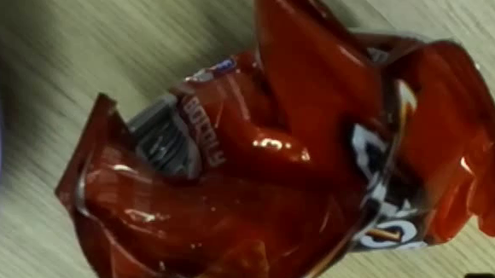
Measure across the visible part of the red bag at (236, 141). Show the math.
Actual size ≈ 11.0 cm
Edge pixels: (63, 203), (470, 58)
Apparent size = √((470 - 63)² + (203 - 58)²) = 432 px
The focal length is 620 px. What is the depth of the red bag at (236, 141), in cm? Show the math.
Depth = focal length × actual size / apparent size = 620 × 11.0 / 432 = 15.8 cm
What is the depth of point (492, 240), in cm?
23.2
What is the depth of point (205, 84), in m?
0.182
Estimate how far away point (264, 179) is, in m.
0.176
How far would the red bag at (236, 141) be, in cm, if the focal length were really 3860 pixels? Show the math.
Depth = focal length × actual size / apparent size = 3860 × 11.0 / 432 = 98.3 cm
